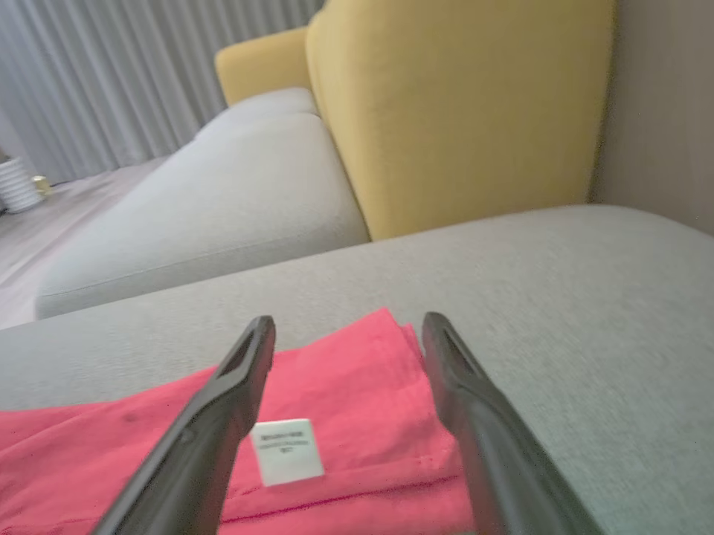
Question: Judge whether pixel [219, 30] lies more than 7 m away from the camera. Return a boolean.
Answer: false

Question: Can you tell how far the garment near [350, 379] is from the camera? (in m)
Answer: approx. 0.19 m

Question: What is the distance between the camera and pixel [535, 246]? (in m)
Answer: approx. 0.33 m

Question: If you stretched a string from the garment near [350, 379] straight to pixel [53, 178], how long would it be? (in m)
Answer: approx. 4.45 m

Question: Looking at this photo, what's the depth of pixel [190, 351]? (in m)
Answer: approx. 0.27 m

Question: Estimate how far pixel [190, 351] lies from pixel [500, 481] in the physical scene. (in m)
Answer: approx. 0.26 m

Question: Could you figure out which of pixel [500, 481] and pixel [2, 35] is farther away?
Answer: pixel [2, 35]

